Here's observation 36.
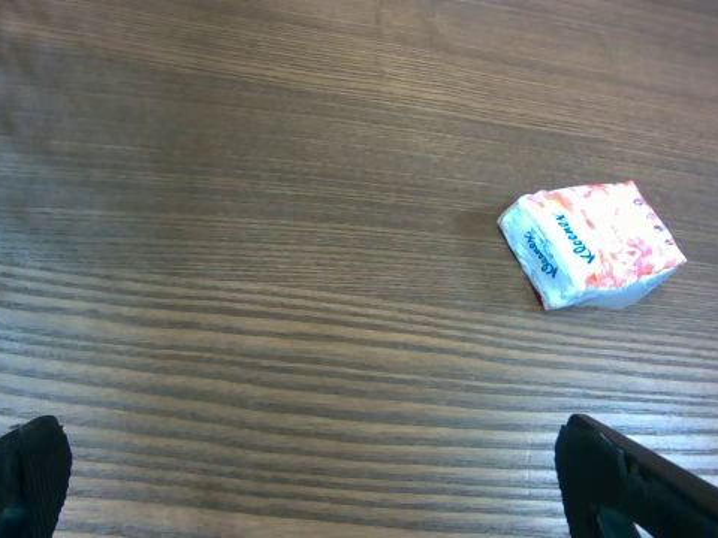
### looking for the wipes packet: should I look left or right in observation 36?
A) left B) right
B

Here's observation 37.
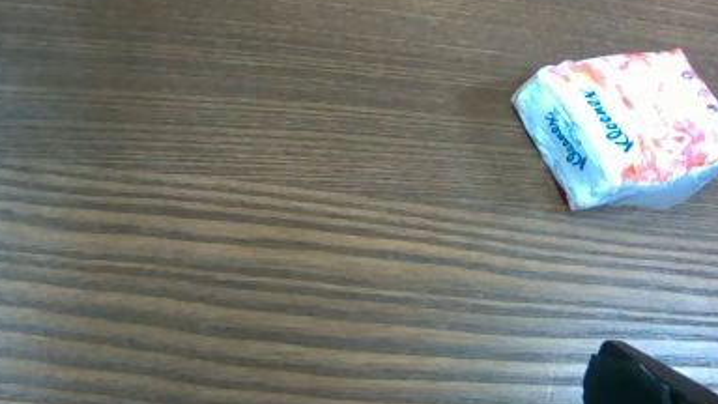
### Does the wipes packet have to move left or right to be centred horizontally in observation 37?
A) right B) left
B

